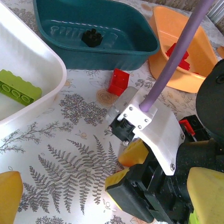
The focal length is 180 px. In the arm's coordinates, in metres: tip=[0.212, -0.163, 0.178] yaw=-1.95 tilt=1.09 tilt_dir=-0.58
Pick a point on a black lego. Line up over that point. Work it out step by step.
Black lego: pixel (92, 37)
Where the gripper would land: (57, 212)
Gap right in the image ≈ 0.028 m
Gap up in the image ≈ 0.319 m
Image right, in the arm's axes = (cos(yaw), sin(yaw)) = (cos(-1.95), sin(-1.95)) = (-0.370, -0.929)
Image up, in the arm's axes = (-sin(yaw), cos(yaw)) = (0.929, -0.370)
Move = gap right * image right + gap up * image up = 0.028 * (-0.370, -0.929) + 0.319 * (0.929, -0.370) = (0.286, -0.144) m
Goal = tip + move = (0.212, -0.163) + (0.286, -0.144) = (0.498, -0.307) m
Distance to move = sqrt(0.286^2 + (-0.144)^2) = 0.320 m
Lined up before the move (within 0.02 m)? 0.320 >= 0.02, so no
